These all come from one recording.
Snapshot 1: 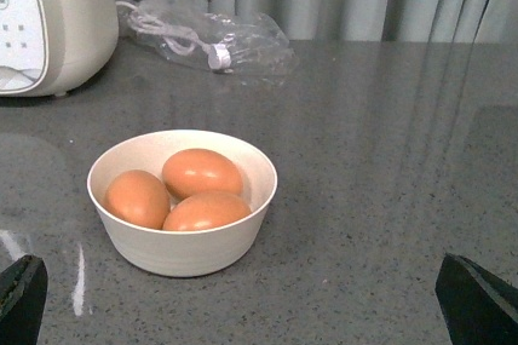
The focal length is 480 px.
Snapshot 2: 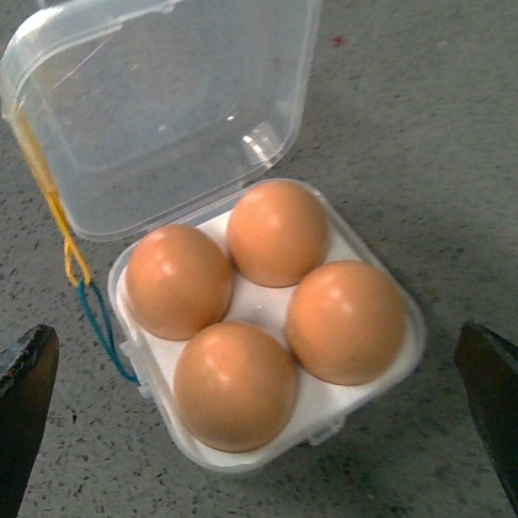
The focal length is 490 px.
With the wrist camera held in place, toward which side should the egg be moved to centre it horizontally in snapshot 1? right
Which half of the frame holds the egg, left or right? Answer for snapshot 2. right
